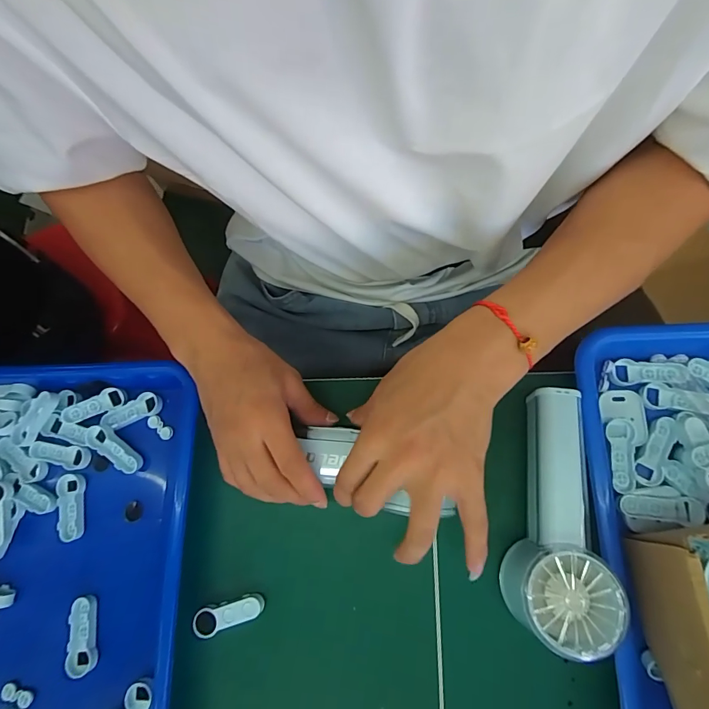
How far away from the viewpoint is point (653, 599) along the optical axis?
24.0 centimetres

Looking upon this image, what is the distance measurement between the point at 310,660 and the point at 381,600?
6.7 cm

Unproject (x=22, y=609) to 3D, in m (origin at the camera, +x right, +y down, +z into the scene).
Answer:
(-0.253, 0.195, 0.310)

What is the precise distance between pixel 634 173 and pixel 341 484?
25.1 cm

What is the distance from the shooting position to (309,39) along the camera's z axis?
6.65 inches

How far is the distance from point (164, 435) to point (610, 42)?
36.2 cm

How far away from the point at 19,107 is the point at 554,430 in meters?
0.366

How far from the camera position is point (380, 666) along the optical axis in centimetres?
30.3

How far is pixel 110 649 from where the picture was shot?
0.298 m

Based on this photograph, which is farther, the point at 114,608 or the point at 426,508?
the point at 114,608

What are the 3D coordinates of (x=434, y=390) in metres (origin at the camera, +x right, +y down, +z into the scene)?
(0.046, 0.021, 0.235)

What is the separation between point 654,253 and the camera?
0.239m

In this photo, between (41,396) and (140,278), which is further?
(41,396)

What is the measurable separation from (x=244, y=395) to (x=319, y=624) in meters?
0.194

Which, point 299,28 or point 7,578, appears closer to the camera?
point 299,28

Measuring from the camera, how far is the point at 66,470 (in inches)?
12.87

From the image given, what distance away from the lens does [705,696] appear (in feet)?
0.643

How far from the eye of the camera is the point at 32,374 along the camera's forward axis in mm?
349

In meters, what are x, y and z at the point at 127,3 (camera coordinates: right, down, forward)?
(-0.086, -0.133, 0.155)

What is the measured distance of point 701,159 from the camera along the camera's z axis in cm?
21.1

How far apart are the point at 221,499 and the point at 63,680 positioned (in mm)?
158

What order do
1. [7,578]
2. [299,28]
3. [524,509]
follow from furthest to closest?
[7,578], [524,509], [299,28]

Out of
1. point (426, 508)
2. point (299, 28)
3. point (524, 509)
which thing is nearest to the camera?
point (299, 28)
